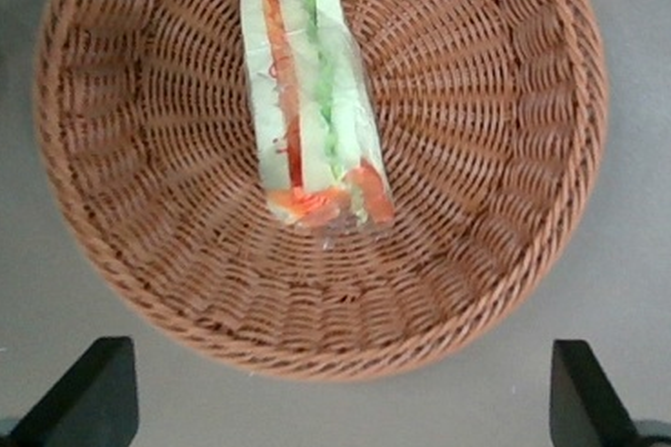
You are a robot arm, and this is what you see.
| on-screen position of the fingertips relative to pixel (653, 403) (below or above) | above |
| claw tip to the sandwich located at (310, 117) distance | 153 mm |
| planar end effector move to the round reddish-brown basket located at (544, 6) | right: 86 mm and up: 78 mm |
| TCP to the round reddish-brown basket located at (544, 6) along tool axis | 210 mm |
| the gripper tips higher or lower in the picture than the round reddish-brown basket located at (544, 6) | lower |
